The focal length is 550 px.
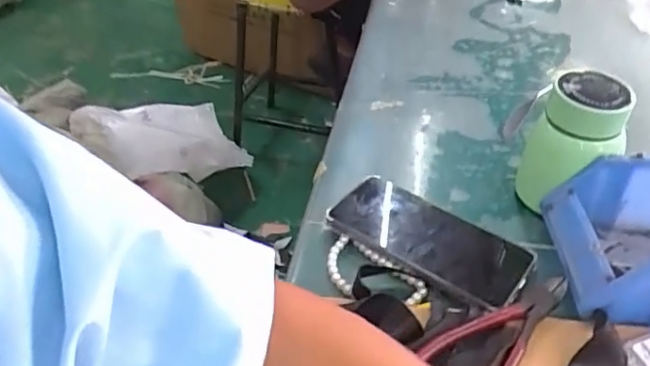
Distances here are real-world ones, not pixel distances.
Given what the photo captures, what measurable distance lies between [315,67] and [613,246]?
159.9 centimetres

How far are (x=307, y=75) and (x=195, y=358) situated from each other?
1890 mm

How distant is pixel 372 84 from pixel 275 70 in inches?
59.78

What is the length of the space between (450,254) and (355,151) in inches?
6.93

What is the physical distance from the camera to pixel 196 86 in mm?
2492

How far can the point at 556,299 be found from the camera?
15.60 inches

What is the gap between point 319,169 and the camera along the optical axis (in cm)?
55.9

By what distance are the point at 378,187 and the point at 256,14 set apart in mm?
1710

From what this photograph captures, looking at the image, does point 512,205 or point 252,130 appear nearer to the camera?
point 512,205

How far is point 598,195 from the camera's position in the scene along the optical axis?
454 millimetres

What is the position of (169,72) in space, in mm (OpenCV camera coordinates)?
(-721, -512, 2574)

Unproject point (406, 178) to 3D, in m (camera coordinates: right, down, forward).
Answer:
(0.080, -0.005, 0.536)

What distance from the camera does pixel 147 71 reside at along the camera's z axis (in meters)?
2.66

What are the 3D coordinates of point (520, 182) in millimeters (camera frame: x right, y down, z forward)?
(184, -1, 513)

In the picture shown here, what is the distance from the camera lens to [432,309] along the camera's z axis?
40.1cm

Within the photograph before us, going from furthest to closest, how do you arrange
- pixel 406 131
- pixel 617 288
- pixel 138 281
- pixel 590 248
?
pixel 406 131, pixel 590 248, pixel 617 288, pixel 138 281

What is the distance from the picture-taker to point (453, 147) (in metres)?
0.59

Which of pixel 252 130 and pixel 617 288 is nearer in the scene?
pixel 617 288

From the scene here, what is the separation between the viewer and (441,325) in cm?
37.9

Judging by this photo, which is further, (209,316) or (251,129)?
(251,129)

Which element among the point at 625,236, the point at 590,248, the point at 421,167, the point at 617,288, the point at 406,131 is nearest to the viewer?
the point at 617,288

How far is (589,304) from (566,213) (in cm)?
9.4

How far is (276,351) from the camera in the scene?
0.26 metres
